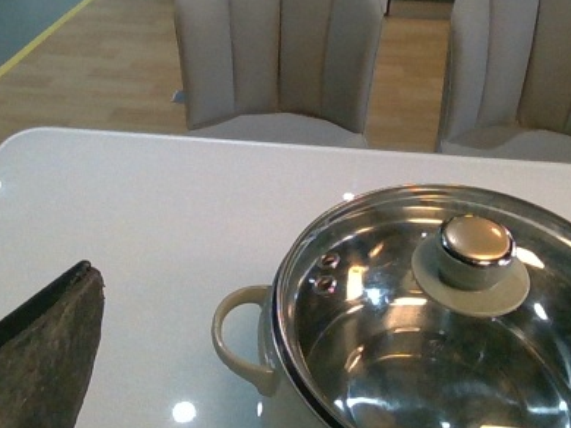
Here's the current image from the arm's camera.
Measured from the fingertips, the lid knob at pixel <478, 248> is 25 centimetres away.
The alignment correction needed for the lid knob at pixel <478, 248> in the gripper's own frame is 10 centimetres to the right and 13 centimetres down.
